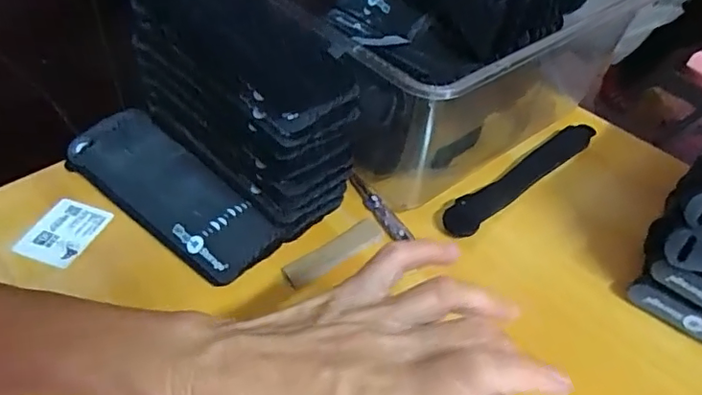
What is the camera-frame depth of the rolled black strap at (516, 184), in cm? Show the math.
Edges: (445, 231), (585, 124)
True size across the line of sight ≈ 15.8 cm
Apparent size = √((585 - 445)² + (231 - 124)²) = 176 px
Focal length ≈ 550 px
Depth = focal length · true size / apparent size = 550 · 15.8 / 176 = 49.4 cm
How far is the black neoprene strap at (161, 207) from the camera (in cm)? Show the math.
Edges: (92, 126), (258, 262)
True size across the line of sight ≈ 17.3 cm
Apparent size = √((258 - 92)² + (262 - 126)²) = 215 px
Depth = focal length · true size / apparent size = 550 · 17.3 / 215 = 44.3 cm
